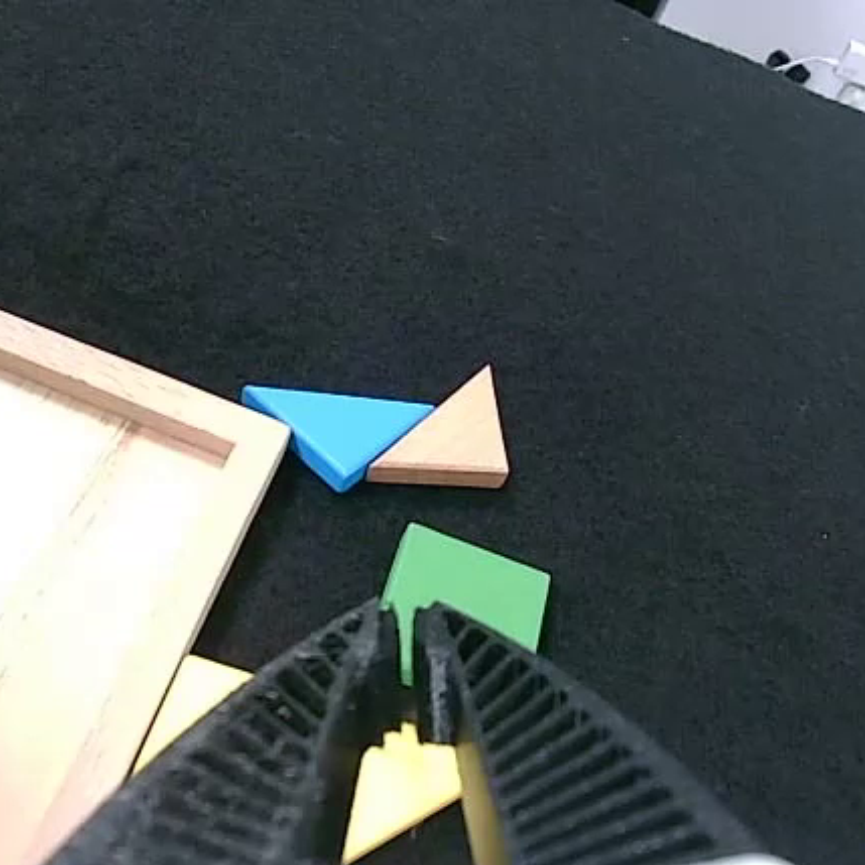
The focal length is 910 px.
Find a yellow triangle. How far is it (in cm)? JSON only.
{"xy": [384, 793], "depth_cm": 17.7}
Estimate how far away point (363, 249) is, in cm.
24.9
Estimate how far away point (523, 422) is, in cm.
23.4
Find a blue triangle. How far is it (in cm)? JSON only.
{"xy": [341, 428], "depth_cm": 20.9}
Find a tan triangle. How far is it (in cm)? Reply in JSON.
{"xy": [456, 440], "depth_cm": 21.6}
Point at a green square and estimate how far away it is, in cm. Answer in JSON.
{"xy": [474, 587], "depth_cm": 19.6}
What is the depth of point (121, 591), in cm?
18.3
